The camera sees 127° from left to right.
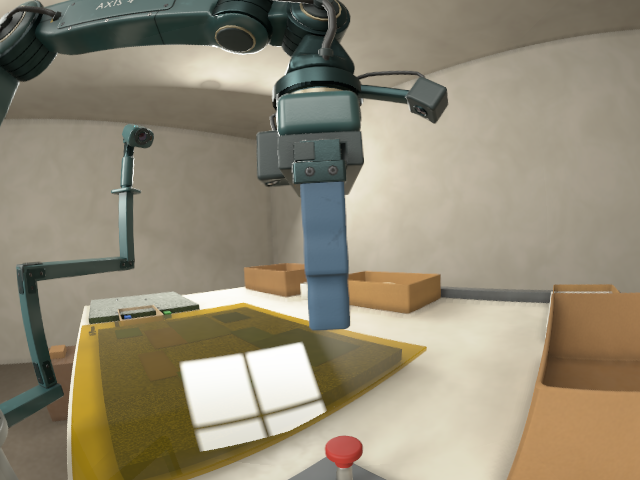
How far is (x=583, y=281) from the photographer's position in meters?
1.417

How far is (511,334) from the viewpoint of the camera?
77.0cm

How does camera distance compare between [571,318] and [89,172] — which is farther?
[89,172]

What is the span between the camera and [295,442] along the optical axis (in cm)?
40.7

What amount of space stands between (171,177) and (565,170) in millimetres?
3840

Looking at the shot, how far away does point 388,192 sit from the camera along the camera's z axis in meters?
2.642

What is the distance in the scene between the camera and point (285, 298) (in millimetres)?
1694

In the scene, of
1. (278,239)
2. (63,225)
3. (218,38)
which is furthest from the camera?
(278,239)

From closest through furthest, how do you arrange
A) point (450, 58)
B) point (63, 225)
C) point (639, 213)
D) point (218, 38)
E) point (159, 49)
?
point (218, 38)
point (639, 213)
point (159, 49)
point (450, 58)
point (63, 225)

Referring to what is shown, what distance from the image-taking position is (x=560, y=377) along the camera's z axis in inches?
17.16

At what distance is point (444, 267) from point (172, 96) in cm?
295.9

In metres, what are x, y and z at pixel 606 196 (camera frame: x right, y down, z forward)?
(1.955, -0.297, 1.267)

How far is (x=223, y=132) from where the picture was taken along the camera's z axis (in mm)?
3466

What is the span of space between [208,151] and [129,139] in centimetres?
317.7

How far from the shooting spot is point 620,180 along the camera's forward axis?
46.11 inches

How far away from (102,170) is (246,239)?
204.6 cm

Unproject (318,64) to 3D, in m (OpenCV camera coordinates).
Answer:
(-0.001, -0.123, 0.177)

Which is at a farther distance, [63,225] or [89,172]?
[89,172]

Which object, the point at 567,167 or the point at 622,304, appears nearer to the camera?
the point at 622,304

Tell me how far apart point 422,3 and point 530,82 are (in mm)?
1041

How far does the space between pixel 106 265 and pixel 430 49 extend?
2.446m

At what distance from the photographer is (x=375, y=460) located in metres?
0.348

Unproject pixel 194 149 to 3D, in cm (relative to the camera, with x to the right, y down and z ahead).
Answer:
(-156.6, -112.9, 326.3)
